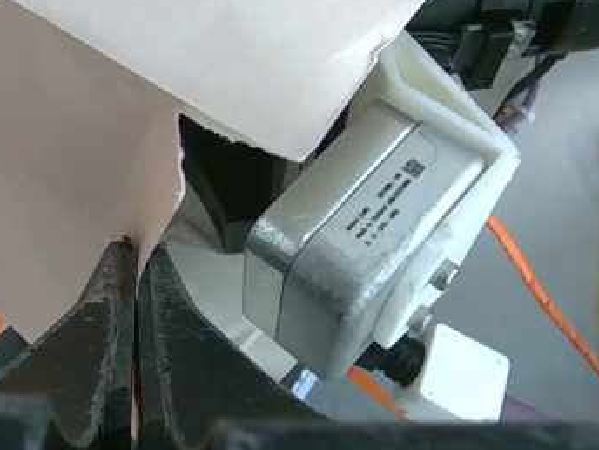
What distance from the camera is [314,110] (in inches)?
4.16

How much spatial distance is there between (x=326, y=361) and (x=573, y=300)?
55.3cm

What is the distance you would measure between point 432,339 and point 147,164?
0.083 m

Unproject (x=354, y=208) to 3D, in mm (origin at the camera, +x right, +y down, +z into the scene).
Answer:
(9, -3, 137)

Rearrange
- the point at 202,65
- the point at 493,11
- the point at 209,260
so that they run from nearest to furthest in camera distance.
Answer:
the point at 202,65, the point at 493,11, the point at 209,260

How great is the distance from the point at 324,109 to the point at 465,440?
7.4cm

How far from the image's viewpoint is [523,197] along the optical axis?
2.016ft

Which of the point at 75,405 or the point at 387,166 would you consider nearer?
the point at 75,405

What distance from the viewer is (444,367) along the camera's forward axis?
171 mm

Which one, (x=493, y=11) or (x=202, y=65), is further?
(x=493, y=11)

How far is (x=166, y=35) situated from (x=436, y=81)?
62 millimetres

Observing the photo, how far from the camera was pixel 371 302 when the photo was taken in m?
0.133

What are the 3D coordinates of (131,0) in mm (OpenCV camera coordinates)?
(-24, -33, 106)

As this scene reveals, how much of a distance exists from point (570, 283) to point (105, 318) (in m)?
0.603

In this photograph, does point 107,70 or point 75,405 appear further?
point 107,70

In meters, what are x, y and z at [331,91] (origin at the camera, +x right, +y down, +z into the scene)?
(0.004, -0.019, 0.107)

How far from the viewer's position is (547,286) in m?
0.631

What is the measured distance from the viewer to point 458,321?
56.0 centimetres

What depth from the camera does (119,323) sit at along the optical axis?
0.099 metres

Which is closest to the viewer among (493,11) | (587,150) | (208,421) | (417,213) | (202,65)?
(208,421)

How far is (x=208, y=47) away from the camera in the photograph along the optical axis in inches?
4.12

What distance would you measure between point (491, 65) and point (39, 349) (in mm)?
153

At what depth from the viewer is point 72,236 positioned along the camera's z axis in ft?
0.468
